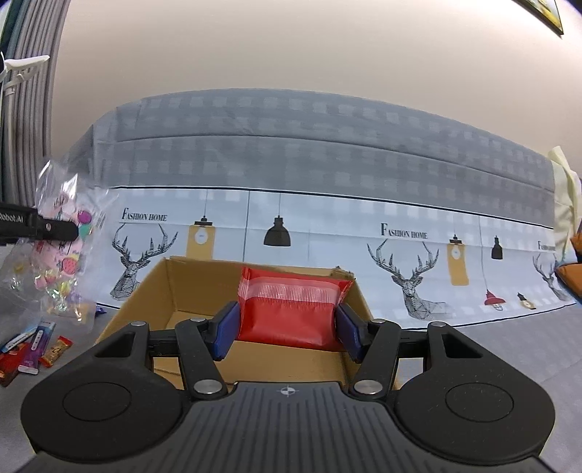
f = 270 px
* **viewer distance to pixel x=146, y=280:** 0.333 m
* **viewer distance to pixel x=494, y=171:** 0.624 m
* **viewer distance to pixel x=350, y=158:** 0.617 m
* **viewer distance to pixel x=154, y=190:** 0.606 m
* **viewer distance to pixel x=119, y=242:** 0.577 m
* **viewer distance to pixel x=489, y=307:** 0.534 m
